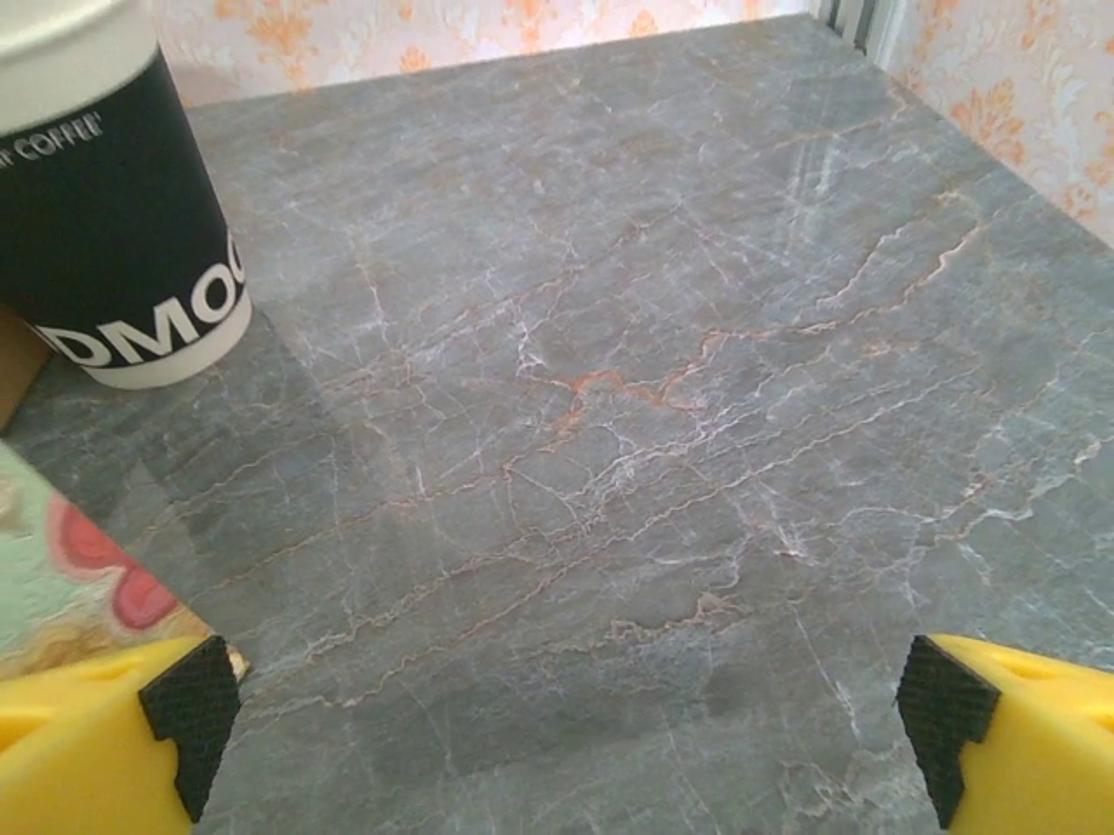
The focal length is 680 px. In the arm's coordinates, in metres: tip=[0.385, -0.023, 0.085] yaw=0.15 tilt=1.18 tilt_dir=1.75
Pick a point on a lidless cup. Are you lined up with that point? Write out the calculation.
Lidless cup: pixel (114, 209)
Where the gripper would land if it went straight down: (591, 791)
Error right in the picture ≈ -0.120 m
Error up in the picture ≈ 0.125 m
Picture right, in the arm's axes = (cos(yaw), sin(yaw)) = (cos(0.15), sin(0.15)) = (0.989, 0.149)
Picture up, in the arm's axes = (-sin(yaw), cos(yaw)) = (-0.149, 0.989)
Move = error right * picture right + error up * picture up = -0.120 * (0.989, 0.149) + 0.125 * (-0.149, 0.989) = (-0.137, 0.106) m
Target = tip + move = (0.385, -0.023) + (-0.137, 0.106) = (0.248, 0.083) m
Length of the move = sqrt((-0.137)^2 + 0.106^2) = 0.173 m
Lined up (within 0.02 m)? 0.173 >= 0.02, so no
